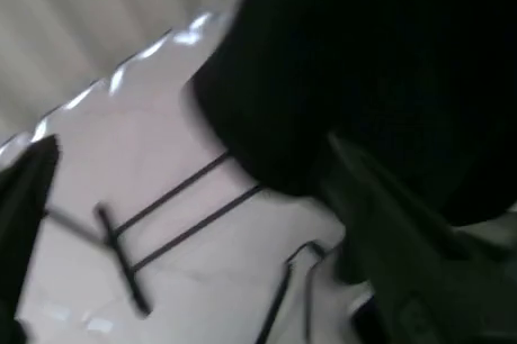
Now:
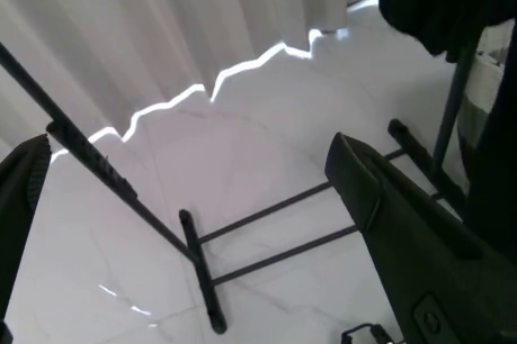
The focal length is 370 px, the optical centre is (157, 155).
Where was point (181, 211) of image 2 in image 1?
[98, 204]
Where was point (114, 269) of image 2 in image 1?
[35, 279]
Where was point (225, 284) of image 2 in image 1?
[145, 269]
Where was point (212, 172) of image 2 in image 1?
[120, 165]
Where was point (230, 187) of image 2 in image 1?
[139, 175]
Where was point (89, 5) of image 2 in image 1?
out of view
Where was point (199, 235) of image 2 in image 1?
[115, 227]
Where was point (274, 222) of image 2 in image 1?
[182, 200]
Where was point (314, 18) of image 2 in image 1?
[193, 7]
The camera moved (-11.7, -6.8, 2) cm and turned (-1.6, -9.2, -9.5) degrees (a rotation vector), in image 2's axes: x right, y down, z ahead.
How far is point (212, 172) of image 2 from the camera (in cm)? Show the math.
In image 1: (120, 165)
Lens distortion: small
With the camera's turn undone = (120, 165) rotated by (1.6, 9.2, 9.5) degrees = (179, 153)
Parallax in x = 179 - 212 = -33 px
Pixels from centre = 179 - 157 = 22 px
Depth = (focal length * move right - pixels from centre * move ahead) / parallax = (370 * (-11.7) - 22 * 2) / (-33) = (-4329 - 44) / (-33) = -4373 / (-33) = 132.5 cm
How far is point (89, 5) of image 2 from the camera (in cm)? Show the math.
In image 1: out of view, so can't triangulate
Estimated depth: about 121.1 cm
